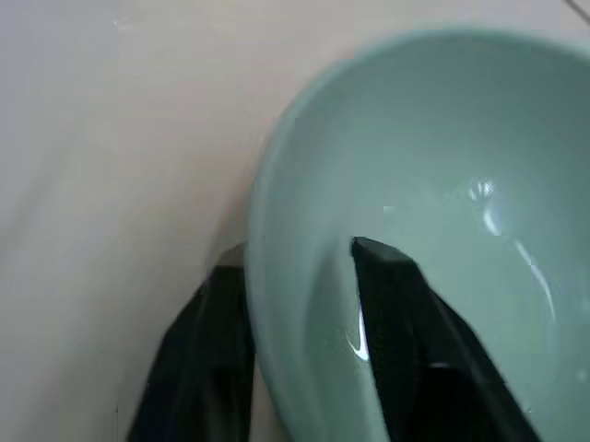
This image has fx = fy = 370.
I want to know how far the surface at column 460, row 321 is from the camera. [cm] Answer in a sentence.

The distance from the camera to the surface at column 460, row 321 is 6.6 cm.

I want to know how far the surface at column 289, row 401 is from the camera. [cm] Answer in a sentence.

The distance from the camera to the surface at column 289, row 401 is 7.1 cm.

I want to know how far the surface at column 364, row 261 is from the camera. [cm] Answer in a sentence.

The distance from the camera to the surface at column 364, row 261 is 8.4 cm.

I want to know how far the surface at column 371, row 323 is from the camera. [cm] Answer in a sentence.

The distance from the camera to the surface at column 371, row 323 is 8.0 cm.

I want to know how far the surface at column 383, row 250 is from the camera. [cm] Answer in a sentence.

The distance from the camera to the surface at column 383, row 250 is 8.4 cm.

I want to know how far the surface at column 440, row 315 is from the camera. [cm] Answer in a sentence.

The distance from the camera to the surface at column 440, row 315 is 6.5 cm.

